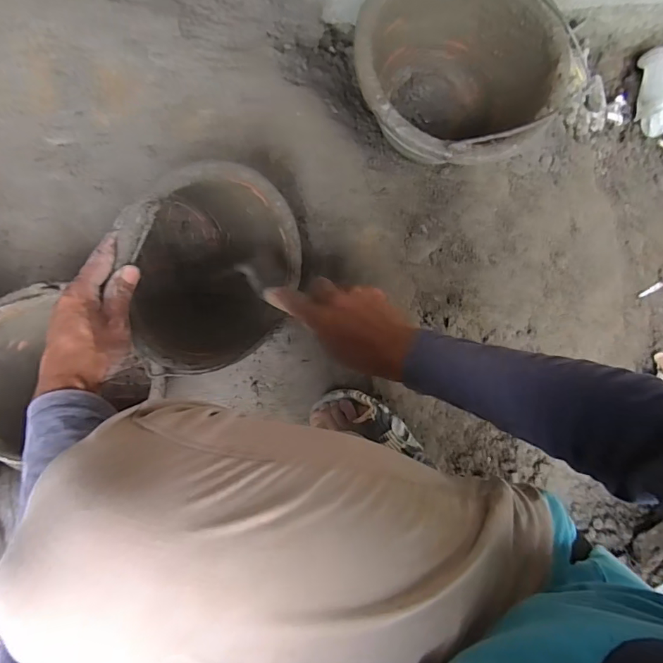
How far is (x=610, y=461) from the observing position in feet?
1.037

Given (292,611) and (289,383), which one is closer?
(292,611)

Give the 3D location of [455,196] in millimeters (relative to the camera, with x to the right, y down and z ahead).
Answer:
(195, -211, 674)

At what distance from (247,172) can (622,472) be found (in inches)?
18.89

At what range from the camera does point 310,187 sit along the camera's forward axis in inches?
24.19

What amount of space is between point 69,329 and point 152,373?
17.4cm

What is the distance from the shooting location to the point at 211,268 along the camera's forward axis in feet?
2.260

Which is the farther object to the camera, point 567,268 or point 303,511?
point 567,268

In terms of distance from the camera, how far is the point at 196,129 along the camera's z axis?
0.613m

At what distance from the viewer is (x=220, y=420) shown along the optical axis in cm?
25.9

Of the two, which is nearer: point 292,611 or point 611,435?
point 292,611

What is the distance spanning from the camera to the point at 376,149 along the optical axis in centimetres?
65.1

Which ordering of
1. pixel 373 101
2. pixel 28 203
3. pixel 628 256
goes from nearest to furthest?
pixel 373 101, pixel 28 203, pixel 628 256

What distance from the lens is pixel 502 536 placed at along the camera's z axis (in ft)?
1.106

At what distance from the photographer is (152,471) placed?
0.217 meters

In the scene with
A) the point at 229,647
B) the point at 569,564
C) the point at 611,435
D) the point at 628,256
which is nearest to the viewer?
the point at 229,647

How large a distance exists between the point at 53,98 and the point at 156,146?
14.0cm

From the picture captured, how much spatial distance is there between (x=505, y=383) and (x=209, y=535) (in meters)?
0.277

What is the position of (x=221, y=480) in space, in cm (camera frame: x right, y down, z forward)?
(-5.5, 7.5, 22.5)

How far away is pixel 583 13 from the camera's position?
699 millimetres

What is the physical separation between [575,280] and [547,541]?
0.517 metres

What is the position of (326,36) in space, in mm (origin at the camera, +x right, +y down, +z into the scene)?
(-6, -440, 647)

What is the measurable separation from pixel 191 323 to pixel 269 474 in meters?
0.488
